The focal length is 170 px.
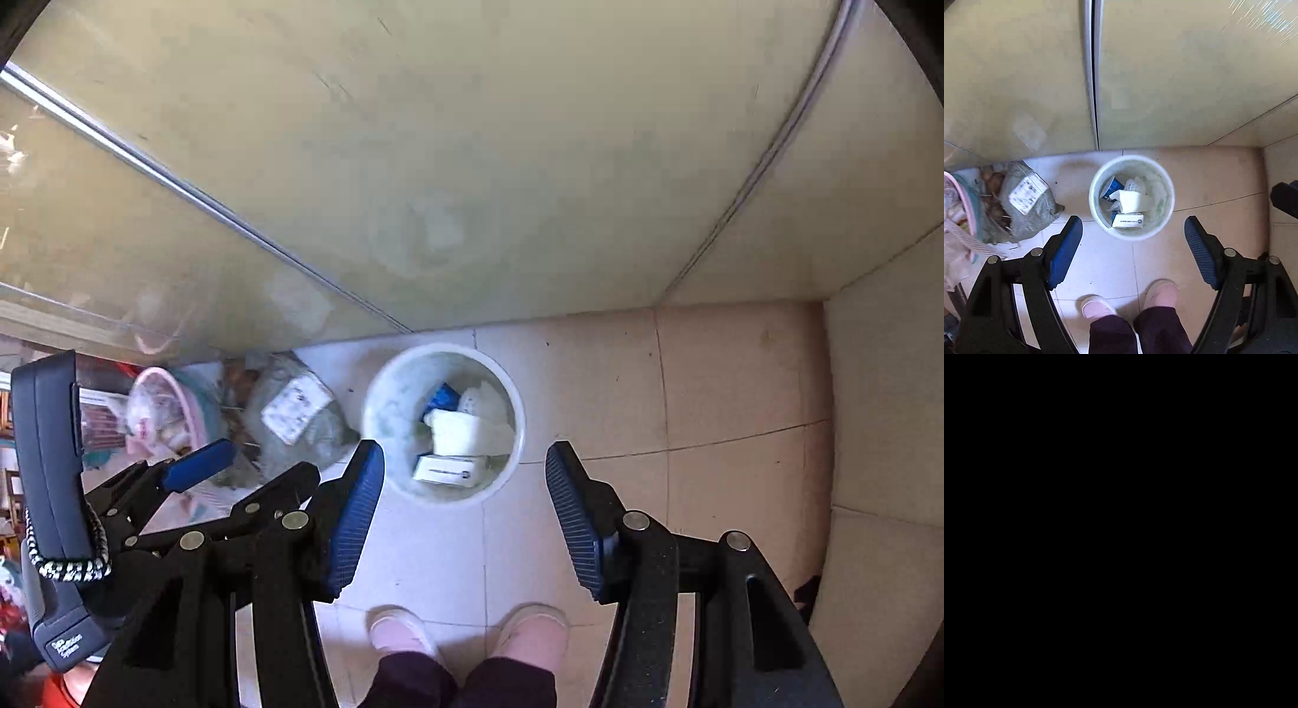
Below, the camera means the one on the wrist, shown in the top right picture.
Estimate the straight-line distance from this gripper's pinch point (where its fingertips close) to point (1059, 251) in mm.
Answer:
68

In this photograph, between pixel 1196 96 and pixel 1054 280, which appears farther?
pixel 1196 96

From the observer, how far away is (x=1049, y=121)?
25.3cm

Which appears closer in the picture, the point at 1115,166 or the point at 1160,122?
the point at 1160,122

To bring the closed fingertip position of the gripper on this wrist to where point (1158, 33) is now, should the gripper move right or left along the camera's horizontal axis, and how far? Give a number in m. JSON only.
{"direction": "right", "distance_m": 0.019}

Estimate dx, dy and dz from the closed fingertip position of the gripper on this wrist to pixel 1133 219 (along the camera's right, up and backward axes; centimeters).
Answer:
(1.9, -6.7, -25.4)

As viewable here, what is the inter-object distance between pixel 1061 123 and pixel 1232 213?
652mm

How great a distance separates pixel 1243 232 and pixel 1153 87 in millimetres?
683

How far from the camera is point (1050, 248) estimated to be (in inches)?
3.13

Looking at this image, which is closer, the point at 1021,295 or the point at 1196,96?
the point at 1196,96

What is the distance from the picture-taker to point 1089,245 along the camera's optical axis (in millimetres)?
483

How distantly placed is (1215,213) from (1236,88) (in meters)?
0.48

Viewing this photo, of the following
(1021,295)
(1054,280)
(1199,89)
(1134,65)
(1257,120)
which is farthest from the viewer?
(1021,295)

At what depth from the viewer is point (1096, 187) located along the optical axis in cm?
34.8

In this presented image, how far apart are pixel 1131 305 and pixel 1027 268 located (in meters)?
0.58

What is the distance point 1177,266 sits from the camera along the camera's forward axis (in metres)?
0.50

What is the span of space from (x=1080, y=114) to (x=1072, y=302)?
58.3 centimetres

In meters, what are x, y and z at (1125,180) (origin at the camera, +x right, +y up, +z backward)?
(0.012, -0.009, -0.464)

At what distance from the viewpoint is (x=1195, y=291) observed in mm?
489

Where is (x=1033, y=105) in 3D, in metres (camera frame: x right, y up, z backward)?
(-0.123, 0.098, -0.194)

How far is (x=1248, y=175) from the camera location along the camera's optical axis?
0.57m

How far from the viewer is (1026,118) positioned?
22.5 centimetres

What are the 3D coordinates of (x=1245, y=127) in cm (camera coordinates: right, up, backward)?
(31.5, 12.7, -32.5)

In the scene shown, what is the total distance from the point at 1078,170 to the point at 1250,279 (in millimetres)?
500

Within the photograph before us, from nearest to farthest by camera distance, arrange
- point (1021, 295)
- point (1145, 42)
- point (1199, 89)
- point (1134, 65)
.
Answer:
1. point (1145, 42)
2. point (1134, 65)
3. point (1199, 89)
4. point (1021, 295)

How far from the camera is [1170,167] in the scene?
1.753 feet

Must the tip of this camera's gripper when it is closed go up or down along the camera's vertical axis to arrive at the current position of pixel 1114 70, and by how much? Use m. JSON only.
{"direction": "up", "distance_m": 0.146}
